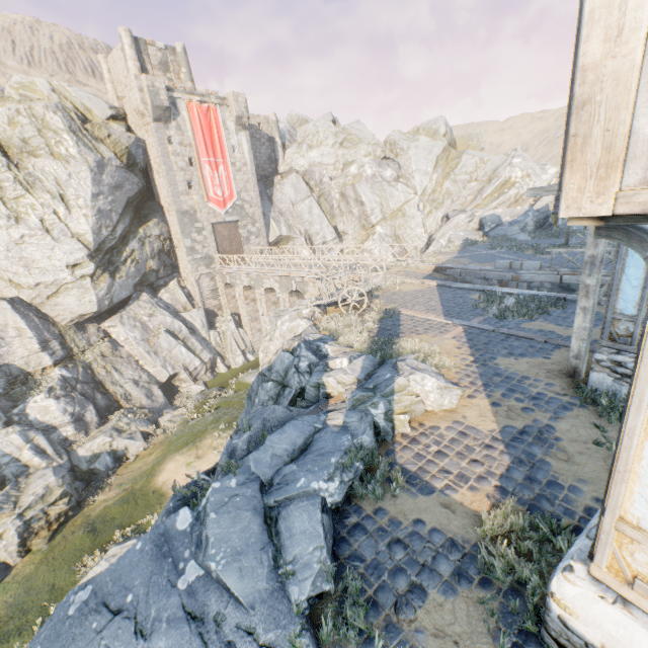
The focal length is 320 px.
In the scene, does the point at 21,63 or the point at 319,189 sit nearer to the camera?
the point at 319,189

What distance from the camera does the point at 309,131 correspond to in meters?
39.8

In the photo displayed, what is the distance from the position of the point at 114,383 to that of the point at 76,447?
5.09 m

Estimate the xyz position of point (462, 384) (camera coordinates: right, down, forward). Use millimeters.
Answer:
(3238, 1411, 7590)

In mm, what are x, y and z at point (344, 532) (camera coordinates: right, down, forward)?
(288, 2890, 4500)

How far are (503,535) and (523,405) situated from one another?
3.16 metres

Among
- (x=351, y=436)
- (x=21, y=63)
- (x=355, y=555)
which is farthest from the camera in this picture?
(x=21, y=63)

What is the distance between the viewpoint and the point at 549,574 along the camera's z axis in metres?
3.73

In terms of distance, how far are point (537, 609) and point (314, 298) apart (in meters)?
12.1

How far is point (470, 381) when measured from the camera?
7668mm

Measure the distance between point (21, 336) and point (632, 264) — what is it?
28463 millimetres

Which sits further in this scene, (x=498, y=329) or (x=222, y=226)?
(x=222, y=226)

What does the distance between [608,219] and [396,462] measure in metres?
4.71

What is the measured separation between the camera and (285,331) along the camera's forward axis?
1182 cm

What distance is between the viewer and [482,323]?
427 inches

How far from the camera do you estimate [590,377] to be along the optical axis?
6.66 meters

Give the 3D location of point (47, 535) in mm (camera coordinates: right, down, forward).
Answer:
(-12667, 9656, 14820)

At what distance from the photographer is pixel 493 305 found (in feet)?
39.2

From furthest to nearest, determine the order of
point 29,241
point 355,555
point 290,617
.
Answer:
point 29,241, point 355,555, point 290,617

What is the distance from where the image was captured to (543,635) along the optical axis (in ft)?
10.3

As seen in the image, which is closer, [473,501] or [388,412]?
[473,501]

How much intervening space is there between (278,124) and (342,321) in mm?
36922

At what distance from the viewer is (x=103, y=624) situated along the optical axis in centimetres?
352
